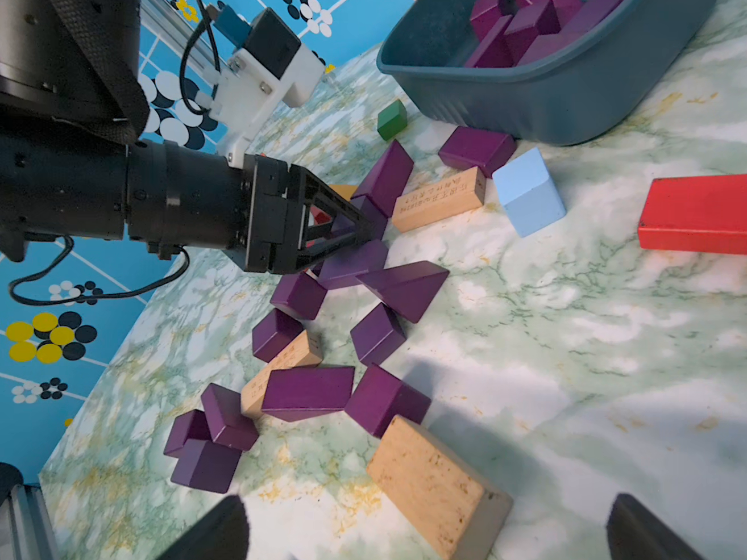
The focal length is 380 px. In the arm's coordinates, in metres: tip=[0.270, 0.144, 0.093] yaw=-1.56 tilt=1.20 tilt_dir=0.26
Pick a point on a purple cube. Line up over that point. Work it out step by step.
Purple cube: pixel (382, 397)
Spot straight below the gripper: (532, 555)
Gap right in the picture ~ -0.057 m
Gap up in the picture ~ 0.066 m
Picture right, in the arm's axes = (cos(yaw), sin(yaw)) = (cos(-1.56), sin(-1.56)) = (0.011, -1.000)
Picture up, in the arm's axes = (-sin(yaw), cos(yaw)) = (1.000, 0.011)
Move = gap right * picture right + gap up * picture up = -0.057 * (0.011, -1.000) + 0.066 * (1.000, 0.011) = (0.065, 0.058) m
Target = tip + move = (0.270, 0.144) + (0.065, 0.058) = (0.335, 0.202) m
Length of the move = sqrt(0.065**2 + 0.058**2) = 0.087 m
Lined up to begin with (within 0.02 m)? 0.087 >= 0.02, so no
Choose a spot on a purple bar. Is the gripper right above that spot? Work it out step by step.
Purple bar: pixel (306, 393)
Spot straight below the gripper: (532, 555)
Gap right in the picture ~ -0.132 m
Gap up in the picture ~ 0.091 m
Picture right, in the arm's axes = (cos(yaw), sin(yaw)) = (cos(-1.56), sin(-1.56)) = (0.011, -1.000)
Picture up, in the arm's axes = (-sin(yaw), cos(yaw)) = (1.000, 0.011)
Move = gap right * picture right + gap up * picture up = -0.132 * (0.011, -1.000) + 0.091 * (1.000, 0.011) = (0.090, 0.133) m
Target = tip + move = (0.270, 0.144) + (0.090, 0.133) = (0.360, 0.277) m
Length of the move = sqrt(0.090**2 + 0.133**2) = 0.161 m
Lined up (within 0.02 m)? 0.161 >= 0.02, so no
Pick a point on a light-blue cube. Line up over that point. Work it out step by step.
Light-blue cube: pixel (530, 199)
Spot straight below the gripper: (532, 555)
Gap right in the picture ~ 0.037 m
Gap up in the picture ~ 0.154 m
Picture right, in the arm's axes = (cos(yaw), sin(yaw)) = (cos(-1.56), sin(-1.56)) = (0.011, -1.000)
Picture up, in the arm's axes = (-sin(yaw), cos(yaw)) = (1.000, 0.011)
Move = gap right * picture right + gap up * picture up = 0.037 * (0.011, -1.000) + 0.154 * (1.000, 0.011) = (0.154, -0.035) m
Target = tip + move = (0.270, 0.144) + (0.154, -0.035) = (0.424, 0.109) m
Length of the move = sqrt(0.154**2 + (-0.035)**2) = 0.158 m
Lined up to begin with (within 0.02 m)? 0.158 >= 0.02, so no
